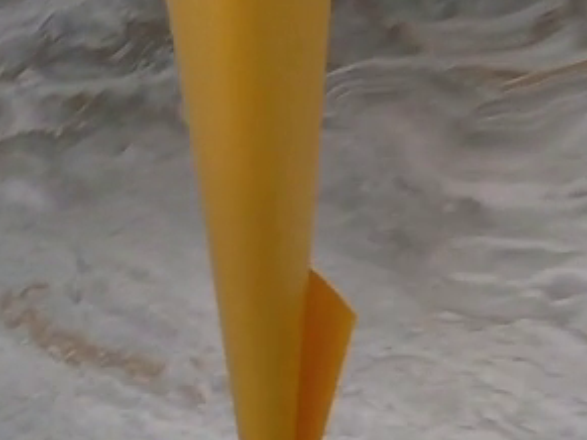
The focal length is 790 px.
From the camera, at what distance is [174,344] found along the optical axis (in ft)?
0.801

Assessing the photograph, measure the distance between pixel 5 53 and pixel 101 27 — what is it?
0.124 ft

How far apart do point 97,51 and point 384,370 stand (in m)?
0.137

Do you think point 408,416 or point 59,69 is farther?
point 59,69

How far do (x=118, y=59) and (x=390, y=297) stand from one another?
117mm

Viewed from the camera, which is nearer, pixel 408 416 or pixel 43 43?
pixel 408 416

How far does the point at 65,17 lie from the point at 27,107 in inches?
1.30

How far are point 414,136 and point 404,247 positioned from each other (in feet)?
0.105

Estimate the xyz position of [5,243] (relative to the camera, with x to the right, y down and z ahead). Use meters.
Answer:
(-0.097, 0.008, 0.263)

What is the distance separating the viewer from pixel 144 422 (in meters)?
0.245

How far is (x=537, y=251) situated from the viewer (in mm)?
218

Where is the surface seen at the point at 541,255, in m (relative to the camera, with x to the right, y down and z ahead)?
(0.067, 0.010, 0.217)

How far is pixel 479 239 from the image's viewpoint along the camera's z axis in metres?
0.222

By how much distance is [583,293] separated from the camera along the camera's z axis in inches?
8.42

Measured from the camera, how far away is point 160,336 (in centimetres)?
24.6

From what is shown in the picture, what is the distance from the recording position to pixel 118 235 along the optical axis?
25.2cm

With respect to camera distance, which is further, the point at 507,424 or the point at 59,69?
the point at 59,69

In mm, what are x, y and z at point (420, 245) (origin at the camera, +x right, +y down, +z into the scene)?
(36, 7, 226)

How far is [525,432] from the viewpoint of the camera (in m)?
0.215

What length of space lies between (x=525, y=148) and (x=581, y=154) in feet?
0.048

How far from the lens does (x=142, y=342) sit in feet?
0.811
